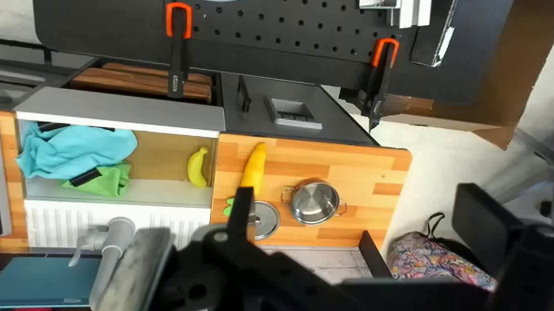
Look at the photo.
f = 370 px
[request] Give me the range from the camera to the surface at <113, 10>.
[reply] Somewhere near 58.1 cm.
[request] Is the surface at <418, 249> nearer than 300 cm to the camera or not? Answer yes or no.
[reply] yes
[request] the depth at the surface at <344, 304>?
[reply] About 7.6 cm from the camera.
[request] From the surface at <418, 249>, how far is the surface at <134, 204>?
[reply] Just about 107.8 cm.
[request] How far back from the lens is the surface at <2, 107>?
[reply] Roughly 64.5 cm.
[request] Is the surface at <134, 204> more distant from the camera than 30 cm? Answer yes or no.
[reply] yes
